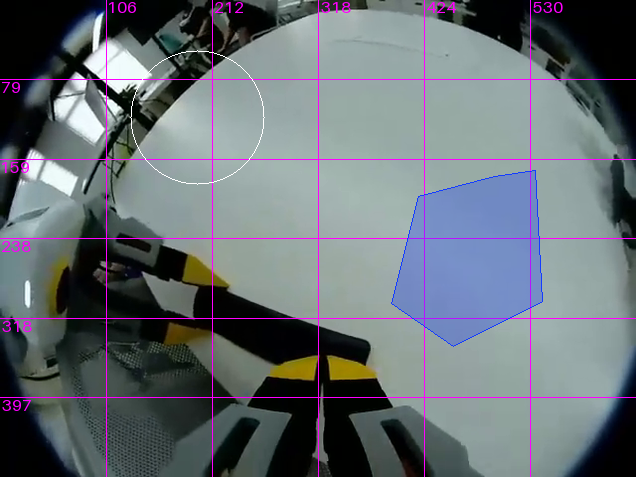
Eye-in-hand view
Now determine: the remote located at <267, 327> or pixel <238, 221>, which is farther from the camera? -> pixel <238, 221>
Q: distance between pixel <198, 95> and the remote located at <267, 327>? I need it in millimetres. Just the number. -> 548
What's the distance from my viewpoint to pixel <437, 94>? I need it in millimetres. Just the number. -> 172
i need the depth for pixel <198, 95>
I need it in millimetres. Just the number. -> 338
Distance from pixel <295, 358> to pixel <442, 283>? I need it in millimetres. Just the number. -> 114
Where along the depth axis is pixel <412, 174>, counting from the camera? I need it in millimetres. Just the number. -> 155
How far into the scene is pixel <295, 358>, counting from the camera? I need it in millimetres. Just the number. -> 129
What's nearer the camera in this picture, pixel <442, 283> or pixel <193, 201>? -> pixel <442, 283>
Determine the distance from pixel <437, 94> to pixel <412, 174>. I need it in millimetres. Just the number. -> 147
